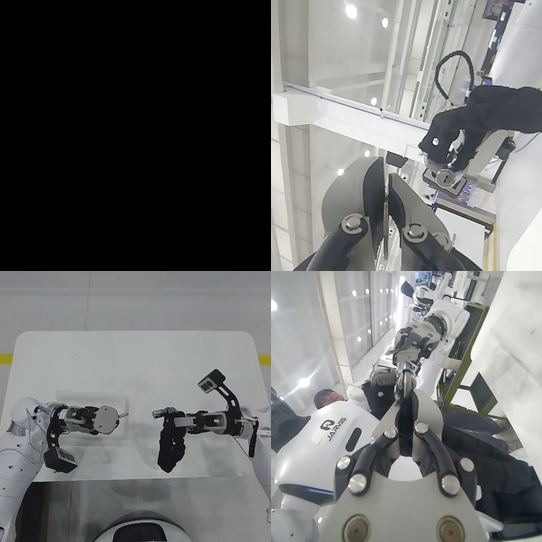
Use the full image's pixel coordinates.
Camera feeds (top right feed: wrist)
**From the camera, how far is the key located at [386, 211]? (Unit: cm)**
11.5 centimetres

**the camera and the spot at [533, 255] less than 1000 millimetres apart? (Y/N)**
Y

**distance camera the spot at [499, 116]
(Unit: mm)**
202 millimetres

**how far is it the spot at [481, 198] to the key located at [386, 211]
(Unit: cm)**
497.3 centimetres

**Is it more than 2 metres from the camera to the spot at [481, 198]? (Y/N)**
Y

